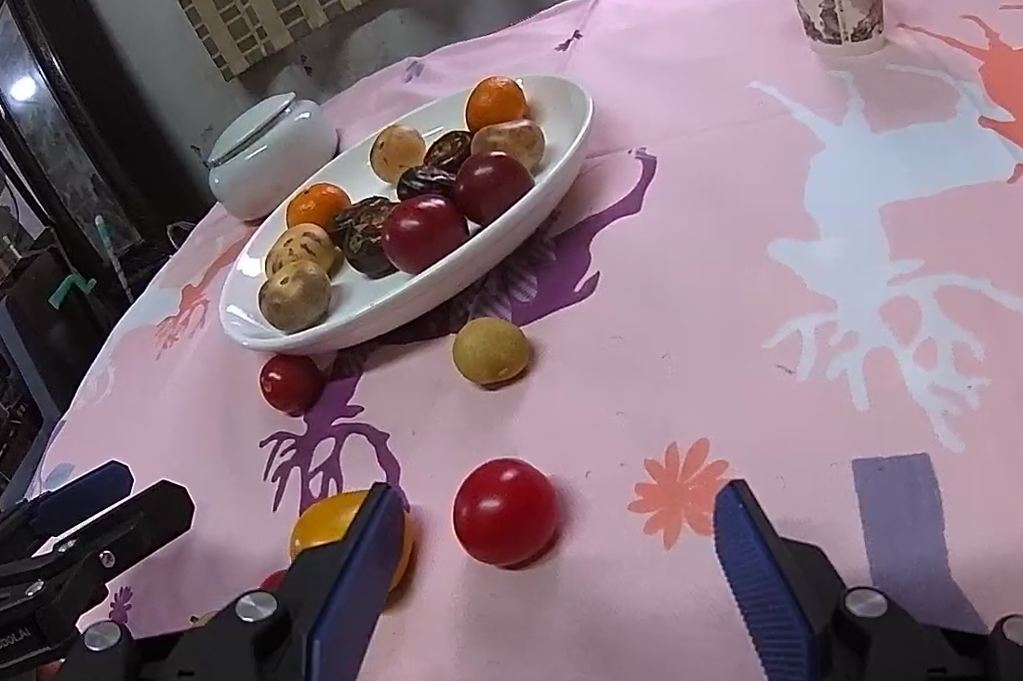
Please work out how wide the red tomato at (505, 512) is. Reply in plain English.
=> About 30 millimeters.
Depth estimate for the yellow tomato at (325, 520), please. Reply in plain English.
=> Maybe 165 millimeters.
Looking at this photo, is the white plate or the red tomato at (505, 512) farther from where the picture was taken? Reply in plain English.
=> The white plate is further.
